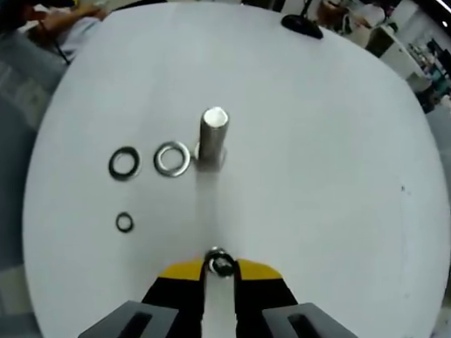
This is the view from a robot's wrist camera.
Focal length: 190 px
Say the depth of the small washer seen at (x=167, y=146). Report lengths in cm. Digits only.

17.5

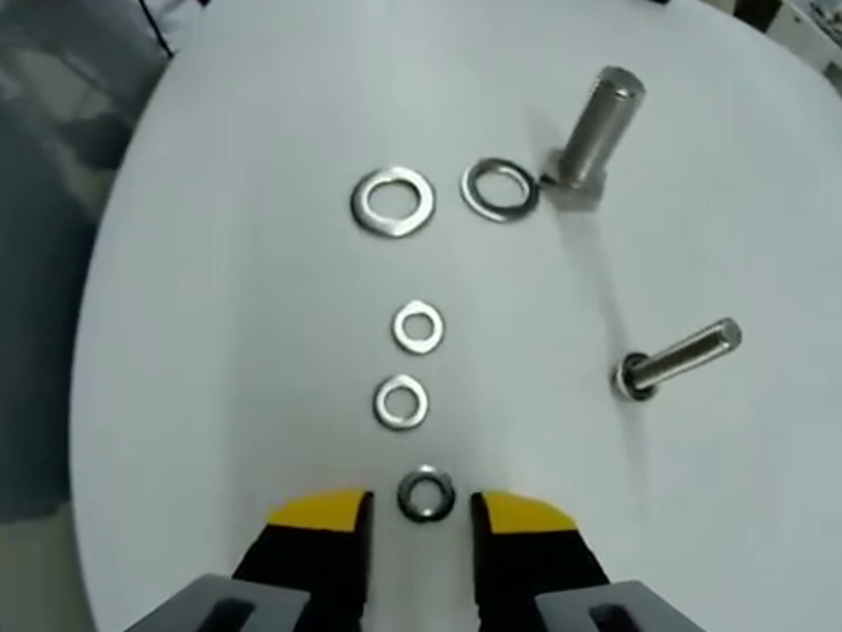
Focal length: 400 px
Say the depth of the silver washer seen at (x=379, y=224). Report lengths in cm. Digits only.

15.6

